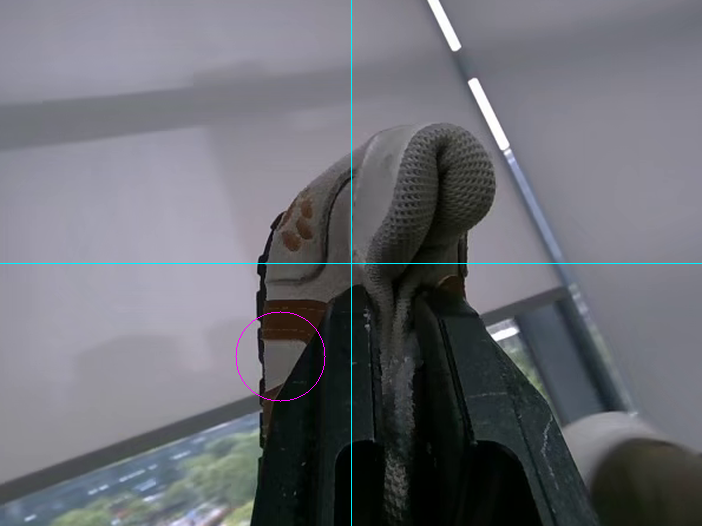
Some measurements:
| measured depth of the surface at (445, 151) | 9 cm |
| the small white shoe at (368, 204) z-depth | 9 cm |
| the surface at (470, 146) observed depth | 9 cm |
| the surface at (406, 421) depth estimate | 8 cm |
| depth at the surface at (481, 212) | 9 cm |
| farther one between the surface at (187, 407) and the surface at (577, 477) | the surface at (187, 407) |
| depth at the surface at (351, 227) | 10 cm |
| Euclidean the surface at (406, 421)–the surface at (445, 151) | 5 cm |
